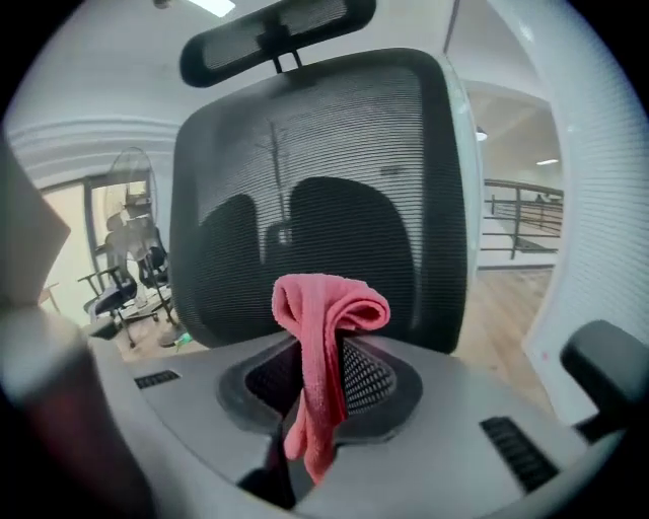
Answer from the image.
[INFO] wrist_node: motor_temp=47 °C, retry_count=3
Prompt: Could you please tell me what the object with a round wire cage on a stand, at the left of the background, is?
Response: A standing fan

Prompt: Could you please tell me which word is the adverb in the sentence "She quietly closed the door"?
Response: Quietly

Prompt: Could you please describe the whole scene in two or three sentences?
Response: A wide, fisheye view shows a bright indoor room with white walls and a wooden floor, with a mesh-backed office chair standing close to a pale surface. A pink cloth is draped in the middle, over a dark piece with mesh panels. In the background there are more chairs and a standing fan on the left, and an opening with a railing on the right.

Prompt: Depth to the folded pink cloth at (319, 346), please. Use m.
Response: 0.09 m.

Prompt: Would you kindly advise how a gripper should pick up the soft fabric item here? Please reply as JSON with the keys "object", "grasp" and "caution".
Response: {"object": "pink cloth", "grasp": "pinch the bunched folds near the top and lift straight up", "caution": "lift slowly so the hanging end does not snag on the dark piece beneath it"}

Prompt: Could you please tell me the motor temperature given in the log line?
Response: 47 °C

Prompt: Need depth of the point at (323, 299) from the camera. Use m.
Response: 0.10 m.

